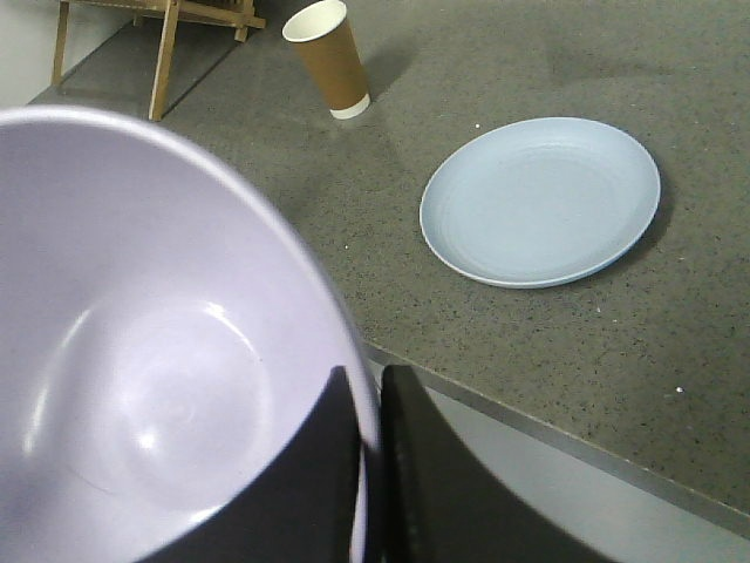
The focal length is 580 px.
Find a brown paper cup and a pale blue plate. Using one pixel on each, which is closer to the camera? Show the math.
Brown paper cup: at (326, 63), depth ≈ 74.5 cm
Pale blue plate: at (540, 202), depth ≈ 58.6 cm
Depths: 58.6 < 74.5
Closer: pale blue plate
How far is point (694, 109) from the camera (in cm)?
61.1
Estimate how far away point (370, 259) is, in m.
0.621
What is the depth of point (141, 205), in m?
0.143
